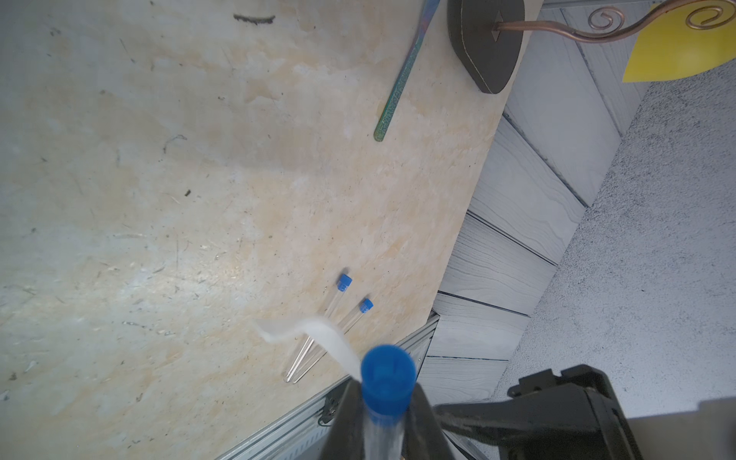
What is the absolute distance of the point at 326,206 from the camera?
0.29m

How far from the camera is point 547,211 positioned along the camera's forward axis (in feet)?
1.87

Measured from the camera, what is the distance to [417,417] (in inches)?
2.85

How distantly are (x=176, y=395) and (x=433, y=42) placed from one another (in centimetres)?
45.4

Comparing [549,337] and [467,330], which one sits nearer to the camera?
[549,337]

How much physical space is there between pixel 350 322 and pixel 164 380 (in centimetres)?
24.8

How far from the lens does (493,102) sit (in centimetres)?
48.0

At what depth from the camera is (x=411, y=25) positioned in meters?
0.28

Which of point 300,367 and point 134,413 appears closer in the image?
point 134,413

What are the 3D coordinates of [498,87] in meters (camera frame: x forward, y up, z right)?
(0.436, 0.247, 0.207)

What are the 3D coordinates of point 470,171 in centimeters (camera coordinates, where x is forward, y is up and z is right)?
(52.9, 14.0, 19.3)

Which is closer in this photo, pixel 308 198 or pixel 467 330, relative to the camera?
pixel 308 198

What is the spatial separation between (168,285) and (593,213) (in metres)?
0.69

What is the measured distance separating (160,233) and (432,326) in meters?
0.69

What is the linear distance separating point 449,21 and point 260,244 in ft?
1.09

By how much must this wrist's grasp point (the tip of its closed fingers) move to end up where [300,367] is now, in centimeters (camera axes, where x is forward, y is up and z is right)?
(28.4, -12.1, -11.2)

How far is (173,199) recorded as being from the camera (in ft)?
0.61

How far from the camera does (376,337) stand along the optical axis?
0.52 meters

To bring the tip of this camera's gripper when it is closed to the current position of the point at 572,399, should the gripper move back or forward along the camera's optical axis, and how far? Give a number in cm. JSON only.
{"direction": "forward", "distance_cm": 4.0}

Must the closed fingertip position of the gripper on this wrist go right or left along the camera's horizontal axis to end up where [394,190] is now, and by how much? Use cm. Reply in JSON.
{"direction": "right", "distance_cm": 2.6}

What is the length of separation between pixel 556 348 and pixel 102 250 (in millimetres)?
760

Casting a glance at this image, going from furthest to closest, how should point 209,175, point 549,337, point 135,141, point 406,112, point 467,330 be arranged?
point 467,330 → point 549,337 → point 406,112 → point 209,175 → point 135,141

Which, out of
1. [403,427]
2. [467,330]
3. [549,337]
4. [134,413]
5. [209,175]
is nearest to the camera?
[403,427]

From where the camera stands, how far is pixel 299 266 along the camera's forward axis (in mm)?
300

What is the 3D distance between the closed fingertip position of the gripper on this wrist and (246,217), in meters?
0.19

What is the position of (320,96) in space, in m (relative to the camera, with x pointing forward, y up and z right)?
(0.235, 0.126, -0.051)

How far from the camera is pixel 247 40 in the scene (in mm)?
180
